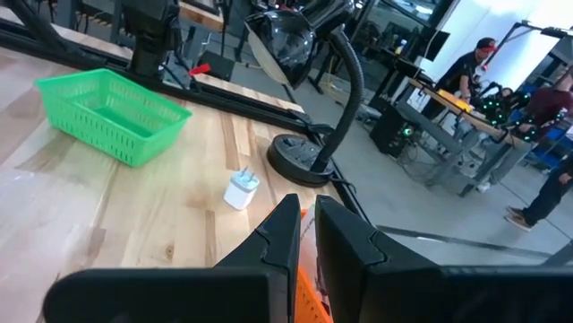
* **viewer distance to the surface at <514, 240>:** 9 feet
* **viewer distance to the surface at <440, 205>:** 9 feet
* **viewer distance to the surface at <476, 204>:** 10 feet
